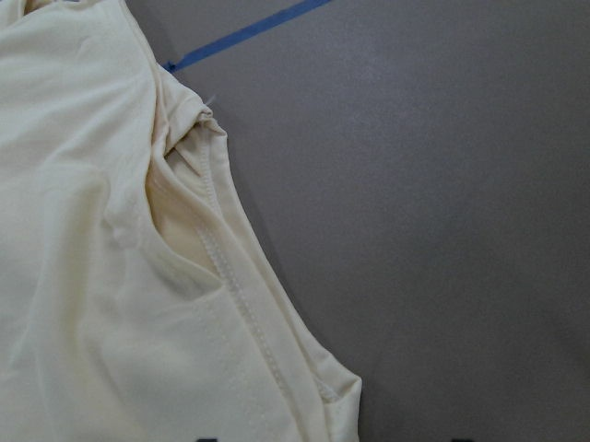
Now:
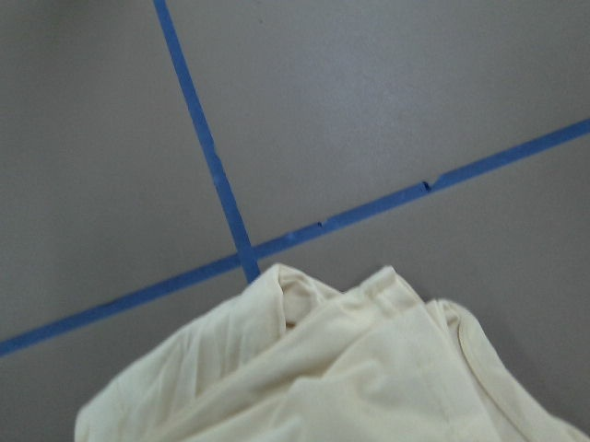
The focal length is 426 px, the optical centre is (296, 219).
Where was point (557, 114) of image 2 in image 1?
out of view
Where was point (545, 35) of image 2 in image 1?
out of view
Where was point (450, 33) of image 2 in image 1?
out of view
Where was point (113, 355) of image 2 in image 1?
out of view
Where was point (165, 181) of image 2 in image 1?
out of view
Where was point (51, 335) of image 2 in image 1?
out of view
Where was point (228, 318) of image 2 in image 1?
out of view
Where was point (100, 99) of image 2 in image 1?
out of view
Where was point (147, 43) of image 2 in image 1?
out of view
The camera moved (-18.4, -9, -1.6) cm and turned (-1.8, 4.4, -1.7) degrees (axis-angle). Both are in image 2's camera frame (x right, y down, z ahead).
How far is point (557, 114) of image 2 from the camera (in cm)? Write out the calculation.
Match in image 1: out of view, so can't triangulate
Depth ~ 28.7 cm
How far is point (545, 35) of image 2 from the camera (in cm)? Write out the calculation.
Match in image 1: out of view, so can't triangulate
Depth ~ 31.0 cm
